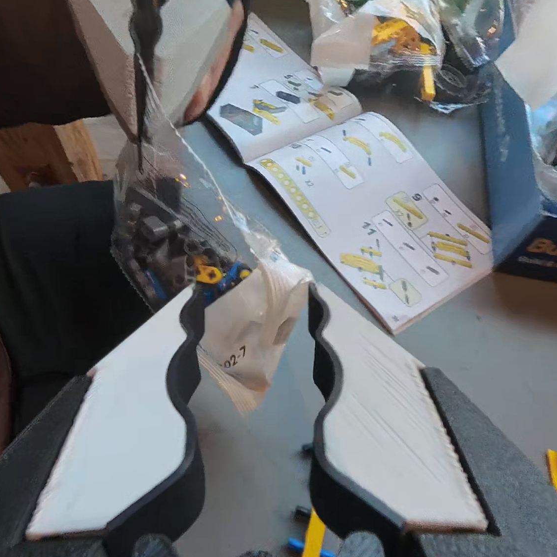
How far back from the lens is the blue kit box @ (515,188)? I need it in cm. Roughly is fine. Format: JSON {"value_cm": 30}
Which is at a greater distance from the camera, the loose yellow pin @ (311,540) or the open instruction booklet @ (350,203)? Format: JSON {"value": "open instruction booklet"}
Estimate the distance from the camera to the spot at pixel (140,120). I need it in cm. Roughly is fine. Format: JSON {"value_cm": 14}
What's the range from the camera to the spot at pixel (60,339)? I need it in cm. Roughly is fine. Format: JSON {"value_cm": 35}
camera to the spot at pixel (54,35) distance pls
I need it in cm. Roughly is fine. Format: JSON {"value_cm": 29}
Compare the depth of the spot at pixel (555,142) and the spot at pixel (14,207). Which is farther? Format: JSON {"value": "spot at pixel (14,207)"}
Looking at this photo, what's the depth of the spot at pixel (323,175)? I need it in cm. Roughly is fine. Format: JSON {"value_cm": 33}
